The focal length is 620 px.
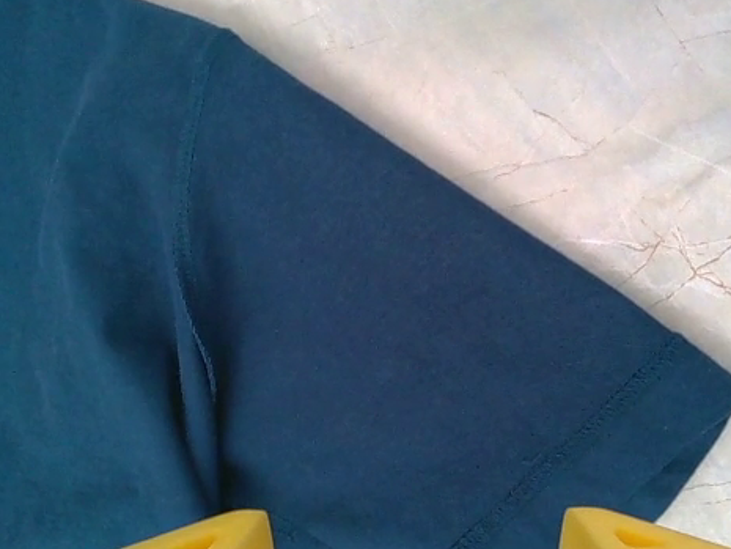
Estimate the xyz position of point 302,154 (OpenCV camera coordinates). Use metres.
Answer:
(-0.021, -0.040, 0.210)

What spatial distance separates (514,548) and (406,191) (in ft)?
0.382

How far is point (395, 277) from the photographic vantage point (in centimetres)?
20.0

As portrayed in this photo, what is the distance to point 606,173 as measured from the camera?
7.08 inches

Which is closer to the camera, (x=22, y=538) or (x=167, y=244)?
(x=167, y=244)

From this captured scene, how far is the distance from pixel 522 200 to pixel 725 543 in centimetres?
11.7

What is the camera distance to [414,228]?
0.198 metres

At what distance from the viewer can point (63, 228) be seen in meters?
0.229

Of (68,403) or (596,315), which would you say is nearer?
(596,315)

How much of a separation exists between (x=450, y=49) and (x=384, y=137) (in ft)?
0.113

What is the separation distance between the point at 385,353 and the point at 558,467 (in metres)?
0.064

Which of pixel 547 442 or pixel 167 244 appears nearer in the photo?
pixel 547 442

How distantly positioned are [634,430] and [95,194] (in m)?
0.198

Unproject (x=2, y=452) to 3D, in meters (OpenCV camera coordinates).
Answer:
(-0.152, 0.075, 0.264)

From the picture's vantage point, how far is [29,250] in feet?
0.849

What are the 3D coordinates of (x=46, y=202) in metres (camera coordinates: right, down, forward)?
(-0.119, -0.027, 0.240)

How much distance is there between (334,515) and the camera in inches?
8.10

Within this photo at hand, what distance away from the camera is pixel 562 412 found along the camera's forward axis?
179 millimetres

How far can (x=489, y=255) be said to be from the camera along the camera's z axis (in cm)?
18.9

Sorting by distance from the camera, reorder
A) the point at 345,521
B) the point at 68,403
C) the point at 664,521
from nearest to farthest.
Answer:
the point at 664,521
the point at 345,521
the point at 68,403

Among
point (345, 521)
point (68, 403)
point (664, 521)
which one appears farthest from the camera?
point (68, 403)

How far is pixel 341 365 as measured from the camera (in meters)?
0.205
